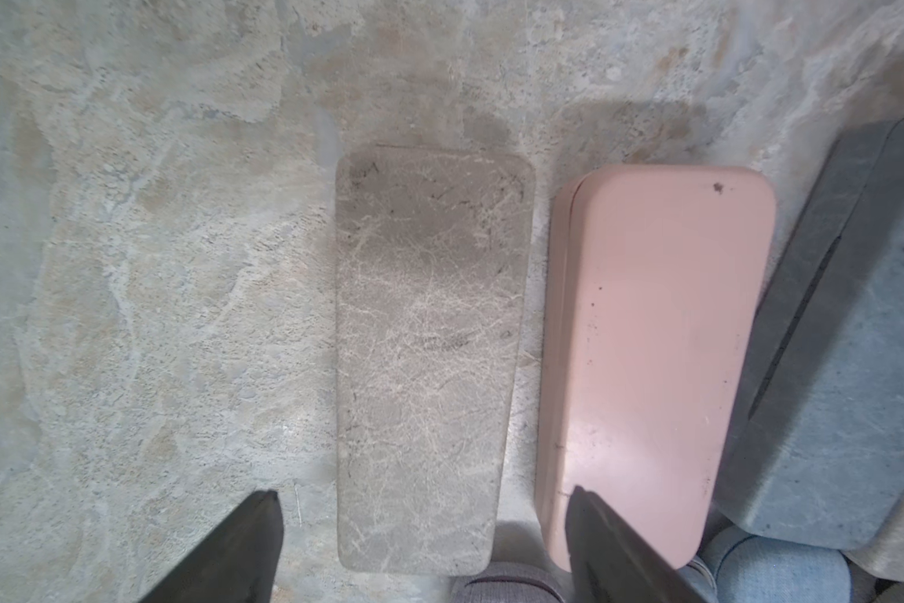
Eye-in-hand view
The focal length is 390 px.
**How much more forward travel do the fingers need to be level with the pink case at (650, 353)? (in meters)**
0.048 m

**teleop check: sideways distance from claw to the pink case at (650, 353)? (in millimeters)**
Right: 78 mm

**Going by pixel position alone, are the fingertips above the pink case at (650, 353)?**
No

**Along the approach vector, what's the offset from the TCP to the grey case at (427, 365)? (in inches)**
2.0 in

